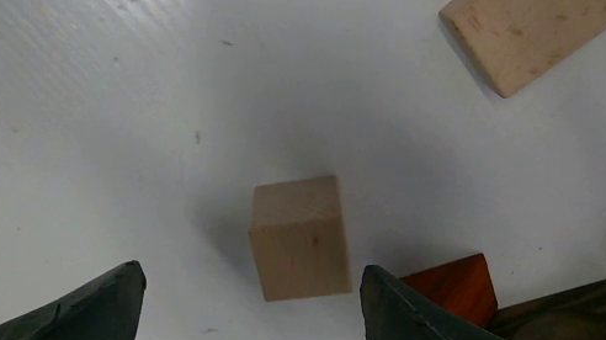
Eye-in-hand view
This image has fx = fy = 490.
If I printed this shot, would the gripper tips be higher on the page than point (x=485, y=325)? Yes.
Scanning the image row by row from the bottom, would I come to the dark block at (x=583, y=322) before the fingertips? Yes.
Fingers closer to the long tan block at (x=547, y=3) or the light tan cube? Closest is the light tan cube.
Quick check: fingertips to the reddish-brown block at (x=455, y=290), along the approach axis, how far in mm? Estimated 12 millimetres.
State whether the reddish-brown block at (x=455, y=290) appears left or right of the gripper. Easy: right.
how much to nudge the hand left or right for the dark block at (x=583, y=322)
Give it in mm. From here, 124 millimetres to the right.
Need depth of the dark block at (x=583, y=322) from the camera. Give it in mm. Maybe 180 millimetres.
